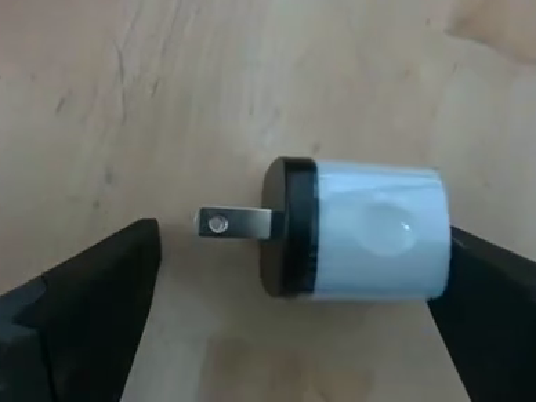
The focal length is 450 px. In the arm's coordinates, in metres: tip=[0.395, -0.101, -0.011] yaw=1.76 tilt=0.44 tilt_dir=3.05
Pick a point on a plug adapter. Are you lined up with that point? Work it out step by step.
Plug adapter: pixel (357, 247)
Where the gripper would land: (289, 235)
Offset right in the image ≈ 0.009 m
Offset up in the image ≈ -0.001 m
Image right, in the arm's axes = (cos(yaw), sin(yaw)) = (cos(1.76), sin(1.76)) = (-0.188, 0.982)
Image up, in the arm's axes = (-sin(yaw), cos(yaw)) = (-0.982, -0.188)
Move = offset right · image right + offset up · image up = 0.009 · (-0.188, 0.982) + (-0.001) · (-0.982, -0.188) = (-0.001, 0.009) m
Target = tip + move = (0.395, -0.101) + (-0.001, 0.009) = (0.394, -0.092) m
Length of the move = √((-0.001)² + 0.009²) = 0.009 m
Lined up (within 0.02 m)? 0.009 < 0.02, so yes
